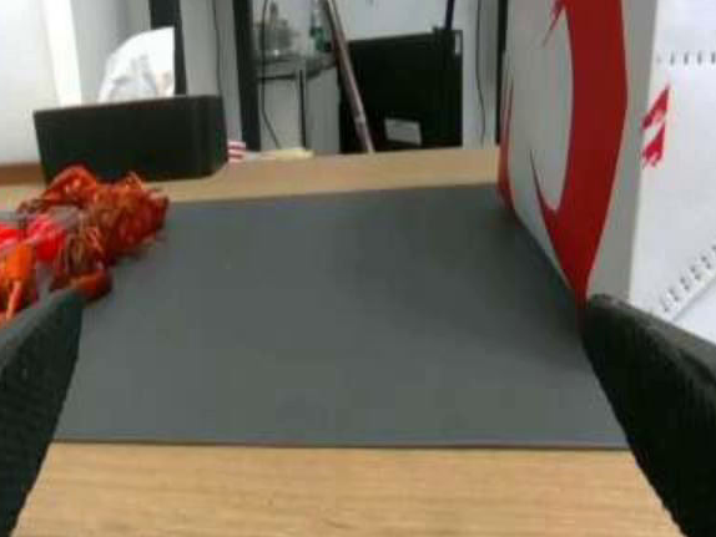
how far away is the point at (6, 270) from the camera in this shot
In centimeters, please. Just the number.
33.0
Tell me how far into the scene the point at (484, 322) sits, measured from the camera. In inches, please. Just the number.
12.9
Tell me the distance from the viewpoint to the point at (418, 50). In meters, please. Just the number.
2.709
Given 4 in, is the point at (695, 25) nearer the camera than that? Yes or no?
No
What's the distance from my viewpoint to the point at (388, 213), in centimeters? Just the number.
53.0
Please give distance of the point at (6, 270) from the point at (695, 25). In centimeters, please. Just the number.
34.7
